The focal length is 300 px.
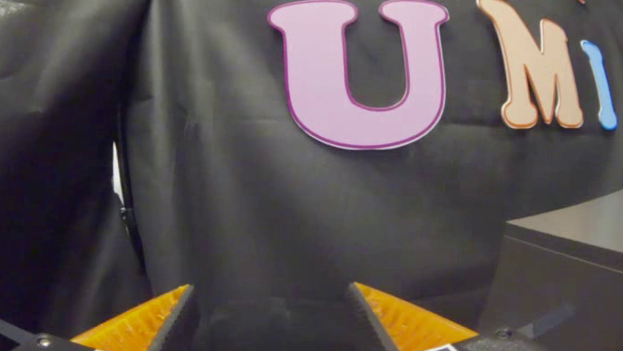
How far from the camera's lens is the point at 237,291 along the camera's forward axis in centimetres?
45.8

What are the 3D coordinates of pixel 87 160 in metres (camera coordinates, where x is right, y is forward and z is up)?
(-0.281, 0.298, 0.022)

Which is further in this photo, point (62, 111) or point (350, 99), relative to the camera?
point (350, 99)

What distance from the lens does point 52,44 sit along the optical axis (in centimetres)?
19.1

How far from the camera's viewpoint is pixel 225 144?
0.45 meters

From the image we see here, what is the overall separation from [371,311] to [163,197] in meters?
0.33

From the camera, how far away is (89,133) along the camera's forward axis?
0.959ft

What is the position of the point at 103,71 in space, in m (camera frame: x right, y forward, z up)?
(-0.258, 0.285, 0.152)

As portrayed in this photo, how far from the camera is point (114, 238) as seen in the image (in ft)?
1.11

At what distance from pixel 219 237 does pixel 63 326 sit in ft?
0.96

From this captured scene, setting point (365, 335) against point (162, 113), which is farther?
point (162, 113)

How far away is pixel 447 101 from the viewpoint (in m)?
0.43

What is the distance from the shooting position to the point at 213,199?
0.44 m

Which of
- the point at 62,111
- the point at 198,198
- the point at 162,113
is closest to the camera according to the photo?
the point at 62,111

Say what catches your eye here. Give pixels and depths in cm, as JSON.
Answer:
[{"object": "black cloth wall", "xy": [236, 179], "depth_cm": 45.2}]

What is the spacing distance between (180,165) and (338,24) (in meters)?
0.35

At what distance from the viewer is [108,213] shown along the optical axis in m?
0.34

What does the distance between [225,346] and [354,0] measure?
74.7 centimetres
